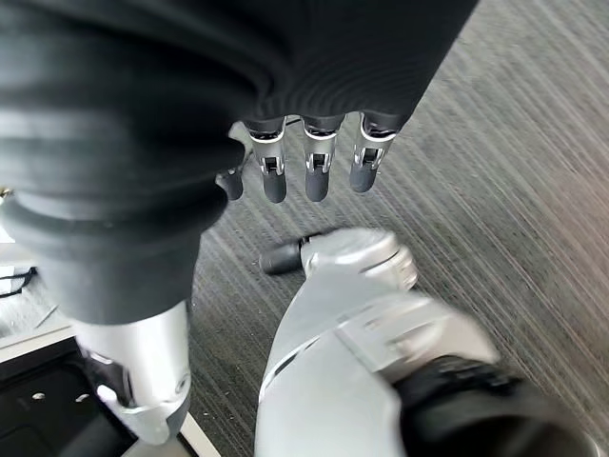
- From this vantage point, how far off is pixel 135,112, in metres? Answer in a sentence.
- The distance between the lens and pixel 135,112 is 0.047 metres.
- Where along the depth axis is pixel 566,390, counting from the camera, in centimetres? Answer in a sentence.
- From where the picture was taken, pixel 566,390 is about 59.7 centimetres away.
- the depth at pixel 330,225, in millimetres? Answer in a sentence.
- Measured from the camera, pixel 330,225 is 647 millimetres away.
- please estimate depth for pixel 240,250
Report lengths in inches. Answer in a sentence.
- From where the picture was taken, pixel 240,250 is about 26.8 inches away.
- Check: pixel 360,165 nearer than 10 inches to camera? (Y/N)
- Y.
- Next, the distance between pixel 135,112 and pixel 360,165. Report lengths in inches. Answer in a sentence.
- A string stretched from pixel 135,112 to pixel 360,165 would measure 5.5 inches.
